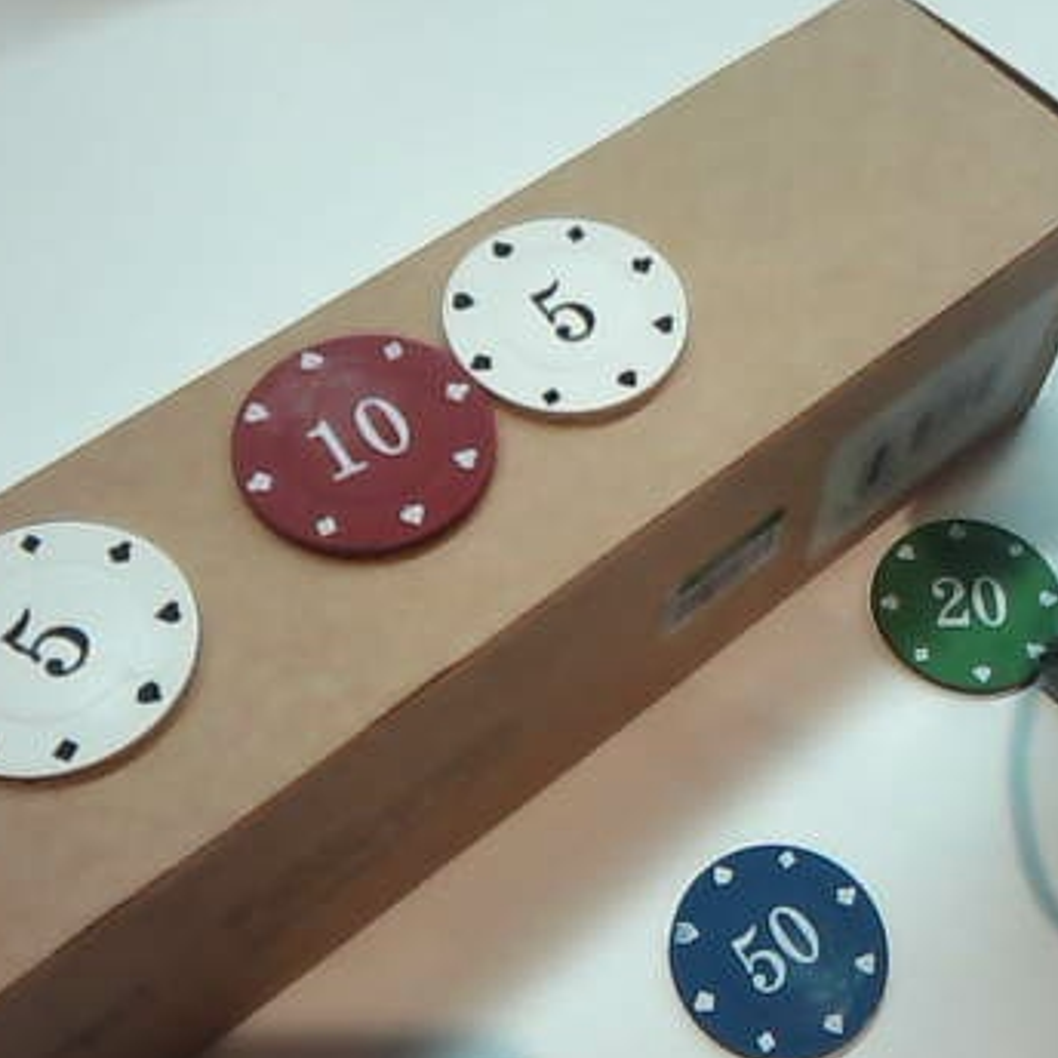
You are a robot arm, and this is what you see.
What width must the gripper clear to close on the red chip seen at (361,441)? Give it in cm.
Best guess: 3.8 cm.
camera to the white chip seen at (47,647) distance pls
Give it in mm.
That's 187 mm.
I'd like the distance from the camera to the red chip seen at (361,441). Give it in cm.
Maybe 20.5 cm.
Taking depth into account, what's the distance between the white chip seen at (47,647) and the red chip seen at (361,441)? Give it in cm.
Estimated: 5.2 cm.
